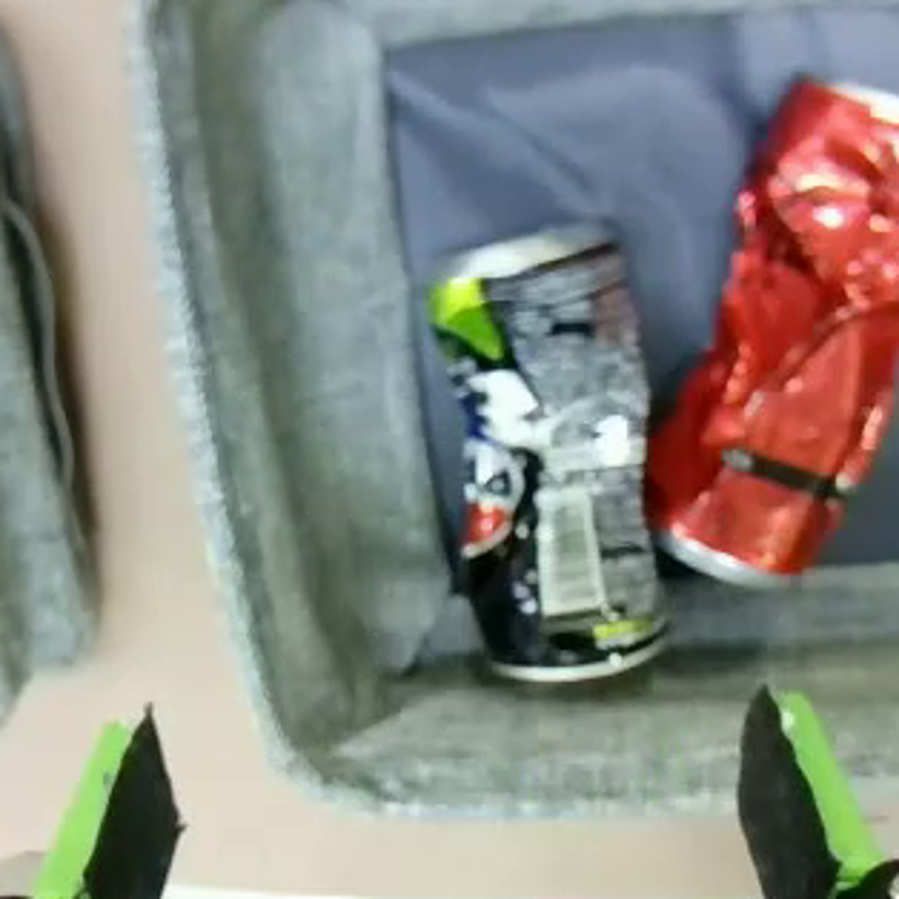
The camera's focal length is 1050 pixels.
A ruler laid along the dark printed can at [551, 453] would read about 11.4 cm.
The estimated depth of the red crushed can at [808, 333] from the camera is 24.2 cm.
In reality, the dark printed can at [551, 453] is 4.5 cm wide.
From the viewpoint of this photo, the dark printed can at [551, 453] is 25.2 cm away.
